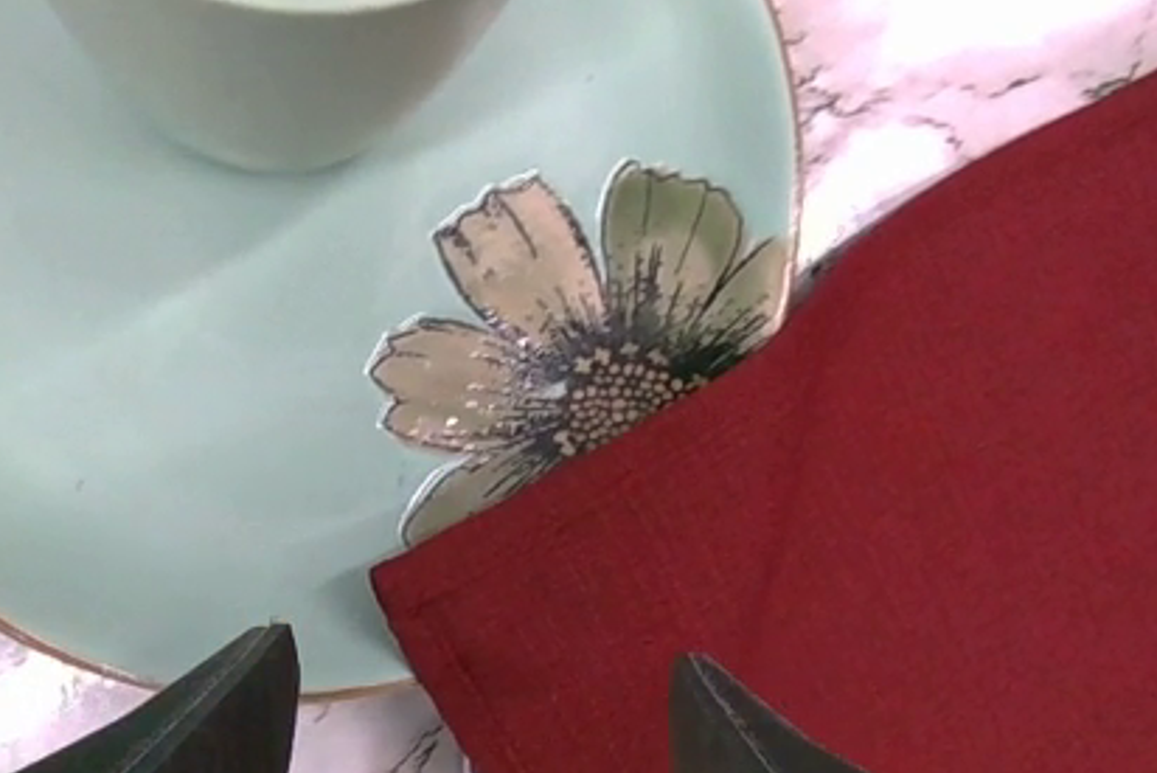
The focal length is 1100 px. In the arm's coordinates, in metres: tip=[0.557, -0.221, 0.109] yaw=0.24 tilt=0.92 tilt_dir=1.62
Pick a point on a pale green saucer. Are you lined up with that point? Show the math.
Pale green saucer: at (71, 352)
Spot straight below the gripper: (414, 649)
Error right in the picture ~ -0.063 m
Error up in the picture ~ 0.055 m
Picture right, in the arm's axes = (cos(yaw), sin(yaw)) = (cos(0.24), sin(0.24)) = (0.971, 0.238)
Picture up, in the arm's axes = (-sin(yaw), cos(yaw)) = (-0.238, 0.971)
Move = error right * picture right + error up * picture up = -0.063 * (0.971, 0.238) + 0.055 * (-0.238, 0.971) = (-0.074, 0.038) m
New position = tip + move = (0.557, -0.221) + (-0.074, 0.038) = (0.483, -0.183) m
Length of the move = sqrt((-0.074)**2 + 0.038**2) = 0.083 m
Lined up (within 0.02 m)? 0.083 >= 0.02, so no
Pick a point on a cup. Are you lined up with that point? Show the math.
Cup: at (276, 7)
Spot straight below the gripper: (414, 649)
Error right in the picture ~ -0.027 m
Error up in the picture ~ 0.072 m
Picture right, in the arm's axes = (cos(yaw), sin(yaw)) = (cos(0.24), sin(0.24)) = (0.971, 0.238)
Picture up, in the arm's axes = (-sin(yaw), cos(yaw)) = (-0.238, 0.971)
Move = error right * picture right + error up * picture up = -0.027 * (0.971, 0.238) + 0.072 * (-0.238, 0.971) = (-0.043, 0.063) m
New position = tip + move = (0.557, -0.221) + (-0.043, 0.063) = (0.514, -0.158) m
Length of the move = sqrt((-0.043)**2 + 0.063**2) = 0.076 m
Lined up (within 0.02 m)? 0.076 >= 0.02, so no
